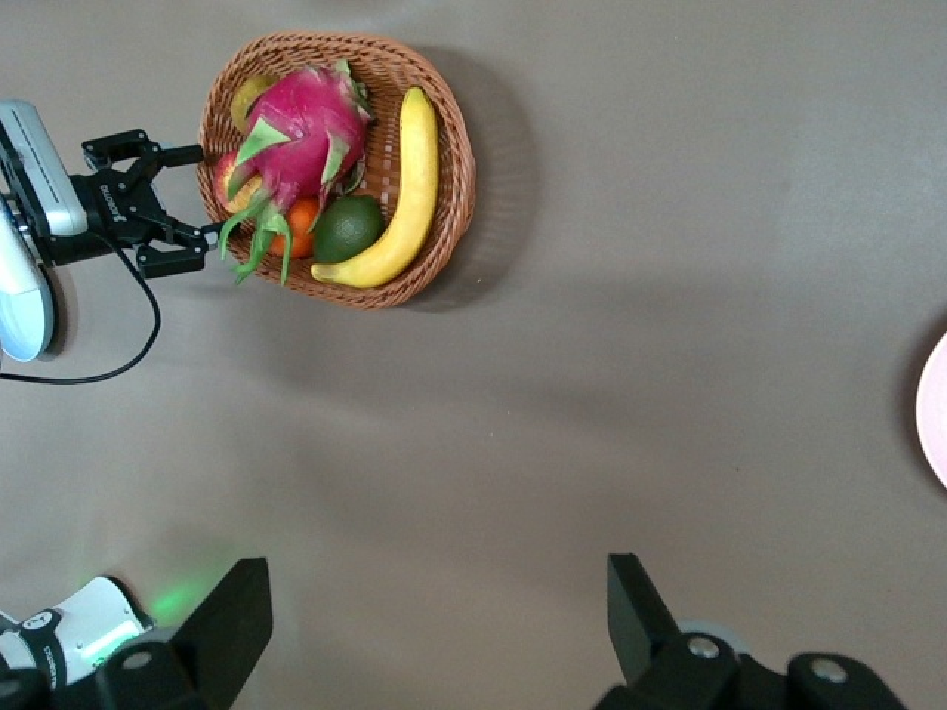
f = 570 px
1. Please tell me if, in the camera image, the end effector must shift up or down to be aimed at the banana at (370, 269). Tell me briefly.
Up, toward the banana at (370, 269).
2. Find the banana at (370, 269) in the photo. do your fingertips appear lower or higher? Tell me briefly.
The fingertips are lower in the photo.
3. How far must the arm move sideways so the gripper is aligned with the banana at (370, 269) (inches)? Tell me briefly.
I'd say 3.3 in to the left.
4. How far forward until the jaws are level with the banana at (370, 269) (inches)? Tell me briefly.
It's 15.1 in.
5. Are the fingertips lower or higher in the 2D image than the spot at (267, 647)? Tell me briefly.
The fingertips are higher in the 2D image.
